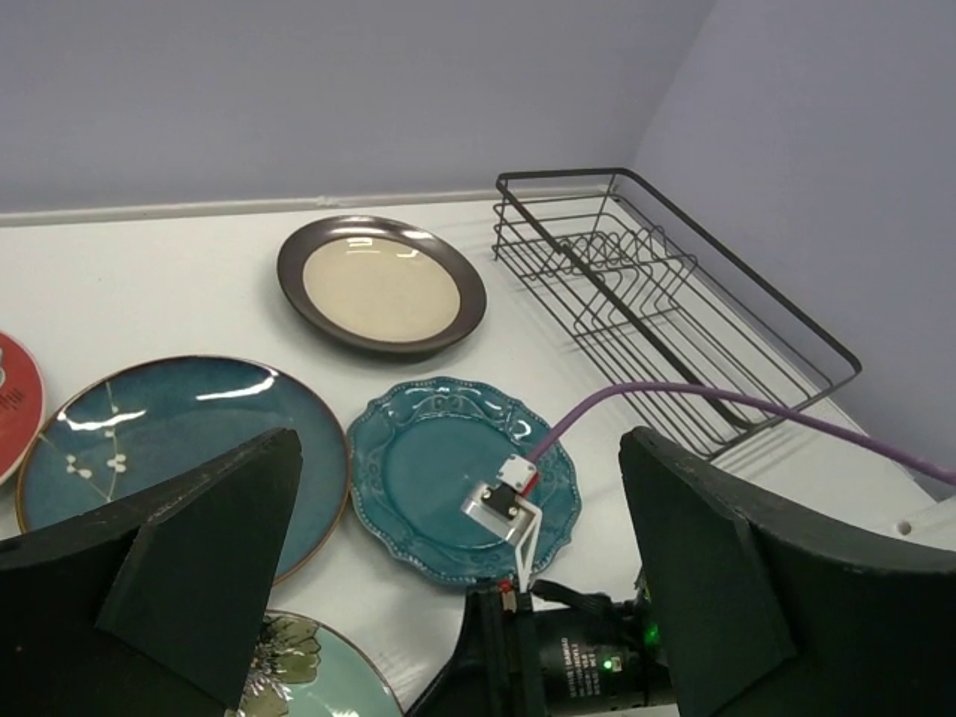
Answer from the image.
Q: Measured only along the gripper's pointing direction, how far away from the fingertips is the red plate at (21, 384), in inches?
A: The forward offset of the red plate at (21, 384) from the gripper's fingertips along the approach axis is 6.9 in.
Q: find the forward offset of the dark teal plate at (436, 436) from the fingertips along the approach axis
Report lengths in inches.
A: Measured along the approach axis, the fingertips are short of the dark teal plate at (436, 436) by 7.8 in.
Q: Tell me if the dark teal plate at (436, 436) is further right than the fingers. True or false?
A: False.
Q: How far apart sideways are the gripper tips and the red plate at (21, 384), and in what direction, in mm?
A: The left/right displacement of the red plate at (21, 384) relative to the tool tip is 328 mm left.
